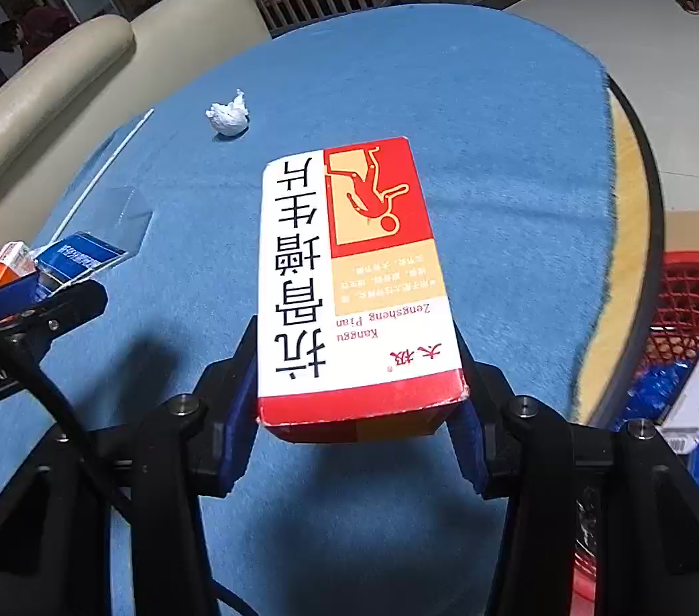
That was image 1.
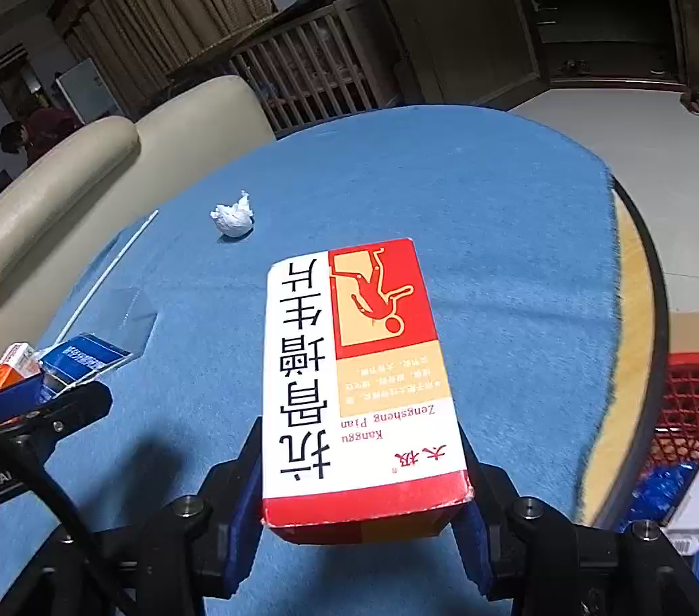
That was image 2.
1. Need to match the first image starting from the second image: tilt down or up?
down
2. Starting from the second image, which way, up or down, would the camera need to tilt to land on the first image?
down
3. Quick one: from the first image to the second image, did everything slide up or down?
down
